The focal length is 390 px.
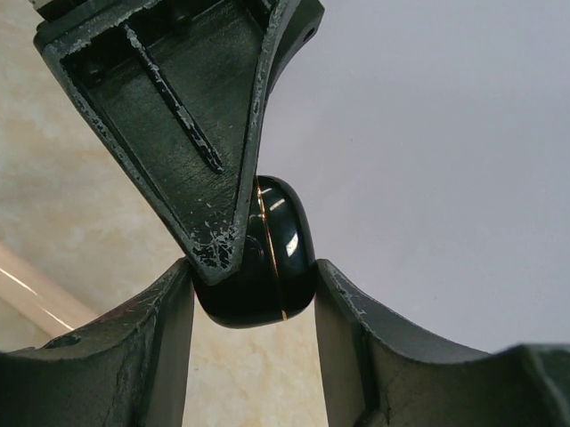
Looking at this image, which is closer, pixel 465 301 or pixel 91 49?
pixel 91 49

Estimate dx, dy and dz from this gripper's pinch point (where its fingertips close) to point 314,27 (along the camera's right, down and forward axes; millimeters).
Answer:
(24, -105, 24)

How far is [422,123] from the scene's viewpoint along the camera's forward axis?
1.549ft

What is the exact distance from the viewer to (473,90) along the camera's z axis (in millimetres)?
439

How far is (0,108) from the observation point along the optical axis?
0.381 m

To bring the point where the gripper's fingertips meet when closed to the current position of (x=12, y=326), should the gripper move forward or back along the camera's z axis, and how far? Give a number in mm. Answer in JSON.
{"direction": "forward", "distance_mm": 151}

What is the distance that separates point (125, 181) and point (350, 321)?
1.388 ft

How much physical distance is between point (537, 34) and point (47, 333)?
1.779 feet

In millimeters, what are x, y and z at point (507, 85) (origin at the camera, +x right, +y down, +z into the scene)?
(240, -138, 425)

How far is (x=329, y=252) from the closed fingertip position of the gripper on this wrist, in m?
0.436

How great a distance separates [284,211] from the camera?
13.3cm

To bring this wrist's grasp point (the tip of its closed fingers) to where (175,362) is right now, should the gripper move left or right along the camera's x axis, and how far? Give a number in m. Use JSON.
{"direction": "left", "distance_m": 0.018}

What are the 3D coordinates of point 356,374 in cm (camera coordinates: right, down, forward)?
(1.5, 3.4, 8.1)

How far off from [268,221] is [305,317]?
1.523 feet

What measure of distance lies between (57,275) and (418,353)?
1.201 feet

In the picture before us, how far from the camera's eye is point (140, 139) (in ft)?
0.383

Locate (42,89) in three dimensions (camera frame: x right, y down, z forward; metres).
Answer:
(-0.280, -0.143, 0.429)

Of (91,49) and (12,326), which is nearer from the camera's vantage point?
(91,49)

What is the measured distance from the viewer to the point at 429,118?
46.8 centimetres

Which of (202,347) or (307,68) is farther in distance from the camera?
(307,68)

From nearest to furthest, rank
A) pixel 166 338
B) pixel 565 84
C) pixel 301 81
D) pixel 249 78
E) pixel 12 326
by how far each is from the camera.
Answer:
pixel 166 338 < pixel 249 78 < pixel 12 326 < pixel 565 84 < pixel 301 81

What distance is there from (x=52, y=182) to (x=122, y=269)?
11.5 centimetres

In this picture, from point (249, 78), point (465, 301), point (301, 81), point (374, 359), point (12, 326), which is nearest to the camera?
point (374, 359)

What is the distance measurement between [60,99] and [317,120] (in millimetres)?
324

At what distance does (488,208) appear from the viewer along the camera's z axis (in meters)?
0.461

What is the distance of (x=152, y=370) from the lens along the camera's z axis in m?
0.079

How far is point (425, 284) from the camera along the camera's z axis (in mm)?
519
